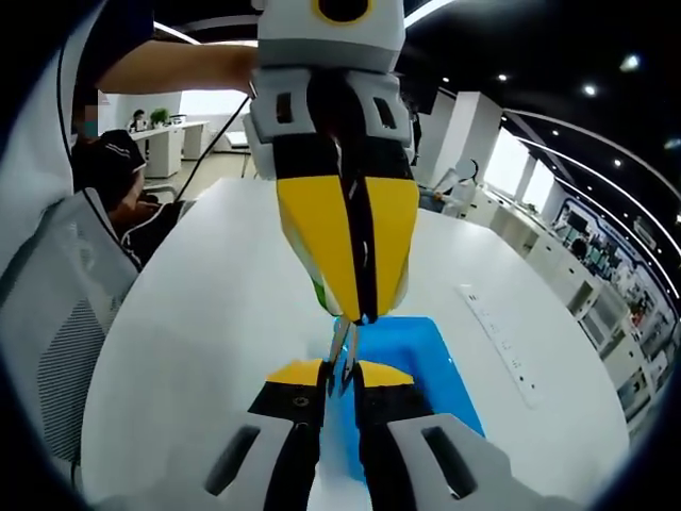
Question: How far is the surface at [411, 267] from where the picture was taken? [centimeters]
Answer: ~44.2 centimeters.

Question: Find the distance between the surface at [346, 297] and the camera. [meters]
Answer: ~0.065 meters.

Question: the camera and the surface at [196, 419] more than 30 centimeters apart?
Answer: No.

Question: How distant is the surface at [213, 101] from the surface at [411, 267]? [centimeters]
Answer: ~459.6 centimeters.

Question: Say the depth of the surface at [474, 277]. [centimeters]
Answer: ~48.2 centimeters.

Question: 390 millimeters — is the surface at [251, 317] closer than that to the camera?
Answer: Yes.

